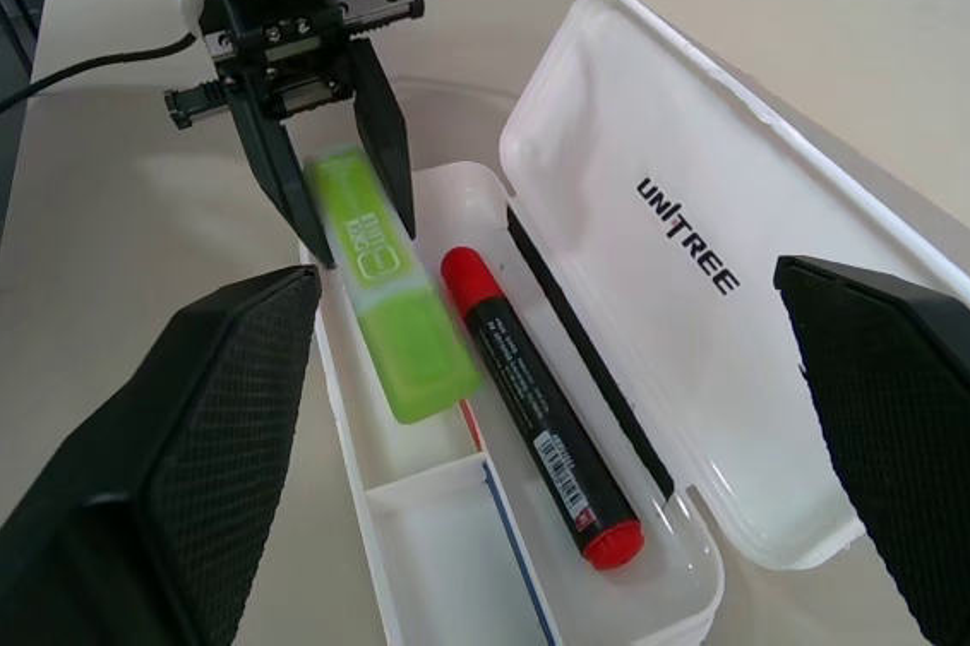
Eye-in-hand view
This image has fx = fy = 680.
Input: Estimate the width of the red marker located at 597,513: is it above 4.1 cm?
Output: No.
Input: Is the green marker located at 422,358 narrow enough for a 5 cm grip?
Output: Yes.
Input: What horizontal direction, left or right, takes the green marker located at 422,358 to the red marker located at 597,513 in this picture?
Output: Right.
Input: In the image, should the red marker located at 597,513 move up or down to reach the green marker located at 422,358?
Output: Up.
